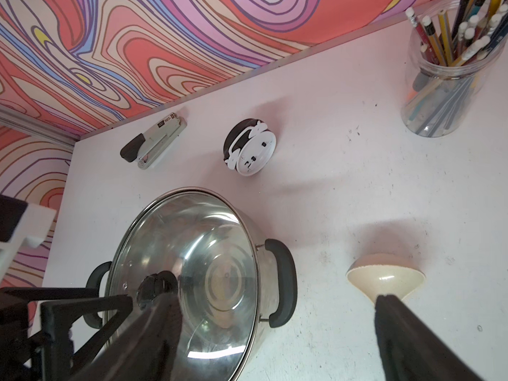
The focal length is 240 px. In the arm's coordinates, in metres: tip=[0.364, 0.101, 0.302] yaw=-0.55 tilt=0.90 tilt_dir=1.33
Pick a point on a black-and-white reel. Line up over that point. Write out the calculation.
Black-and-white reel: pixel (251, 141)
Spot straight below the gripper: (354, 284)
Error right in the image: about -0.133 m
Error up in the image: about 0.194 m
Image right, in the arm's axes = (cos(yaw), sin(yaw)) = (cos(-0.55), sin(-0.55)) = (0.853, -0.523)
Image up, in the arm's axes = (-sin(yaw), cos(yaw)) = (0.523, 0.853)
Move = error right * image right + error up * image up = -0.133 * (0.853, -0.523) + 0.194 * (0.523, 0.853) = (-0.012, 0.235) m
New position = tip + move = (0.364, 0.101) + (-0.012, 0.235) = (0.352, 0.336) m
Length of the move = sqrt((-0.012)^2 + 0.235^2) = 0.235 m
Lined up before the move (within 0.02 m)? 0.235 >= 0.02, so no
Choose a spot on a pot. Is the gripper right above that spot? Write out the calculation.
Pot: pixel (193, 248)
Spot straight below the gripper: (354, 284)
Error right in the image: about -0.295 m
Error up in the image: about 0.053 m
Image right, in the arm's axes = (cos(yaw), sin(yaw)) = (cos(-0.55), sin(-0.55)) = (0.853, -0.523)
Image up, in the arm's axes = (-sin(yaw), cos(yaw)) = (0.523, 0.853)
Move = error right * image right + error up * image up = -0.295 * (0.853, -0.523) + 0.053 * (0.523, 0.853) = (-0.224, 0.199) m
New position = tip + move = (0.364, 0.101) + (-0.224, 0.199) = (0.140, 0.300) m
Length of the move = sqrt((-0.224)^2 + 0.199^2) = 0.300 m
Lined up (within 0.02 m)? 0.300 >= 0.02, so no
